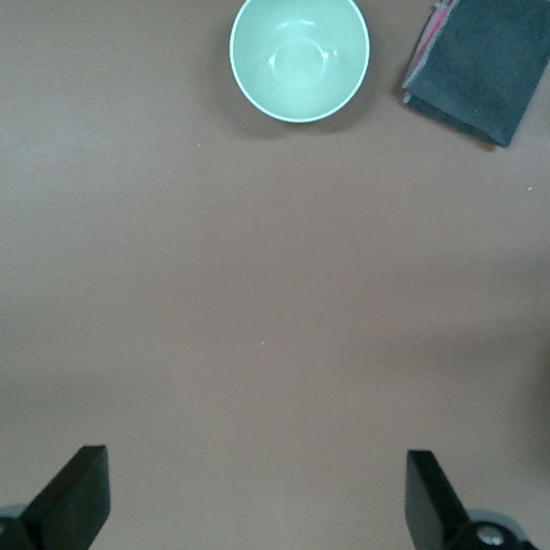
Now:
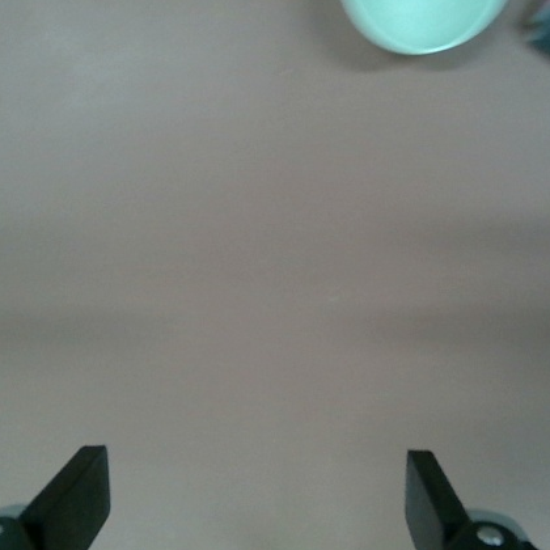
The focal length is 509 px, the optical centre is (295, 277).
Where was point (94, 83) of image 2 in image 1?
[30, 168]
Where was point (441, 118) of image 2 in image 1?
[338, 173]
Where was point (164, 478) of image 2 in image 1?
[120, 534]
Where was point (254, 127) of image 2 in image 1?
[175, 195]
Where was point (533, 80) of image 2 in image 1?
[413, 135]
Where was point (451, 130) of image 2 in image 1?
[348, 183]
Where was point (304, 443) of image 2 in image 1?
[252, 484]
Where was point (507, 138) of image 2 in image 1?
[398, 185]
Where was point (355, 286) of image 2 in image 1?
[281, 329]
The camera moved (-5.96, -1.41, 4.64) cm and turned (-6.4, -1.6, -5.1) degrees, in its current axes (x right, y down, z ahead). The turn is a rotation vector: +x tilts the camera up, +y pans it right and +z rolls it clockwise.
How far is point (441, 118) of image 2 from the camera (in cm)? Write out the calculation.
In image 1: (338, 173)
Lens distortion: small
Corrected for the turn = (338, 173) rotated by (6.4, 1.6, 5.1) degrees = (366, 117)
Disparity in x = 366 − 441 = -75 px
Pixels from centre = 366 − 295 = 71 px
Depth = (focal length × move right − pixels from centre × move ahead) ÷ disparity = (509 × (-5.96) − 71 × 4.64) ÷ (-75) = (-3033.64 − 329.44) ÷ (-75) = -3363.08 ÷ (-75) = 44.8 cm
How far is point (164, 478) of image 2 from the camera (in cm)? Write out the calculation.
In image 1: (120, 534)
Lens distortion: small
Corrected for the turn = (120, 534) rotated by (6.4, 1.6, 5.1) degrees = (125, 450)
Disparity in x = 125 − 164 = -39 px
Pixels from centre = 125 − 295 = -170 px
Depth = (focal length × move right − pixels from centre × move ahead) ÷ disparity = (509 × (-5.96) − (-170) × 4.64) ÷ (-39) = (-3033.64 − (-788.8)) ÷ (-39) = -2244.84 ÷ (-39) = 57.6 cm
